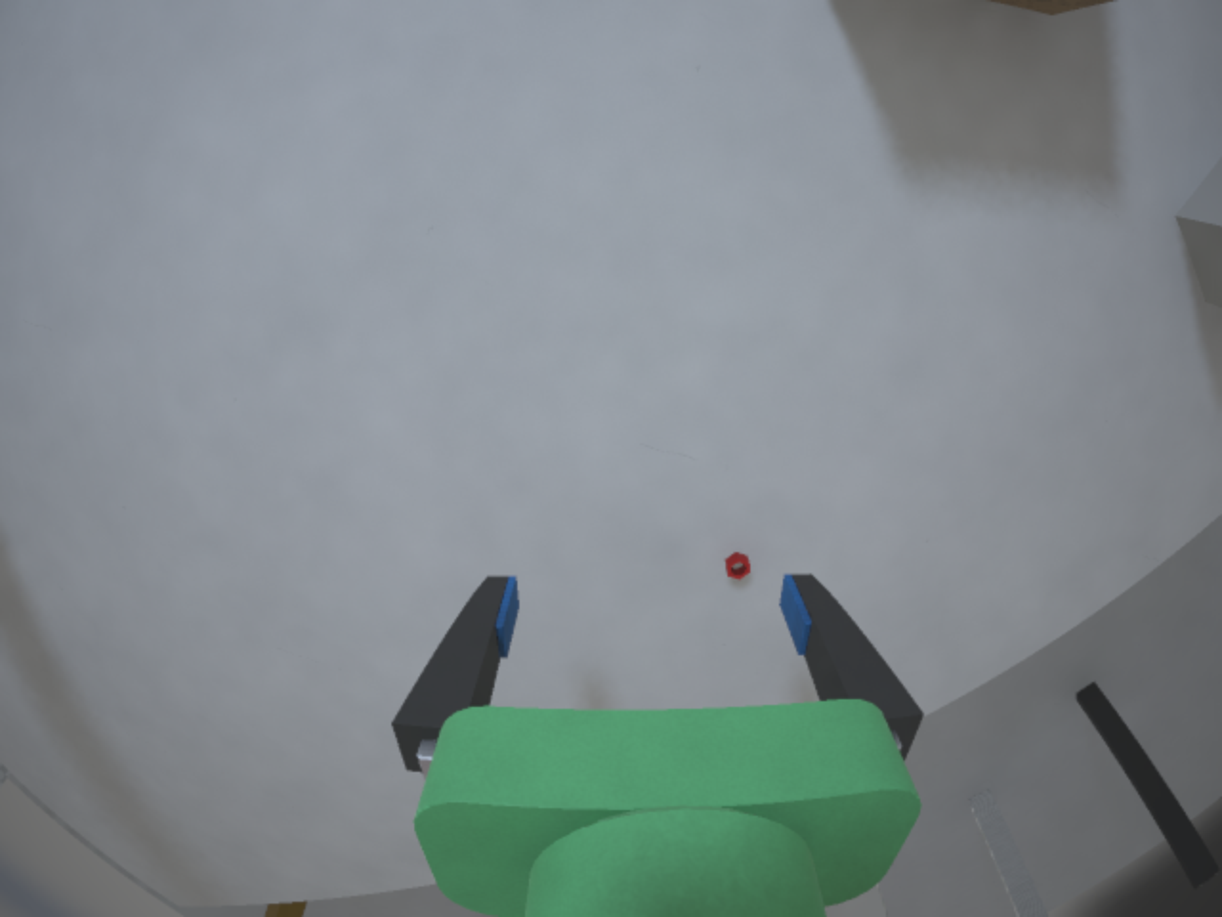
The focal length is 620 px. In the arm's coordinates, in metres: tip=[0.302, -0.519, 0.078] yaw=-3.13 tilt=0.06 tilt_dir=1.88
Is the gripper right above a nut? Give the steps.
Nut: at (737, 570)
Where the gripper would land: (642, 506)
Offset right in the picture: about 0.041 m
Offset up in the picture: about -0.030 m
Picture right, in the arm's axes = (cos(yaw), sin(yaw)) = (cos(-3.13), sin(-3.13)) = (-1.000, -0.012)
Picture up, in the arm's axes = (-sin(yaw), cos(yaw)) = (0.012, -1.000)
Move = offset right * picture right + offset up * picture up = 0.041 * (-1.000, -0.012) + (-0.030) * (0.012, -1.000) = (-0.041, 0.030) m
New position = tip + move = (0.302, -0.519) + (-0.041, 0.030) = (0.261, -0.489) m
Length of the move = sqrt((-0.041)^2 + 0.030^2) = 0.051 m
Lined up (within 0.02 m)? 0.051 >= 0.02, so no
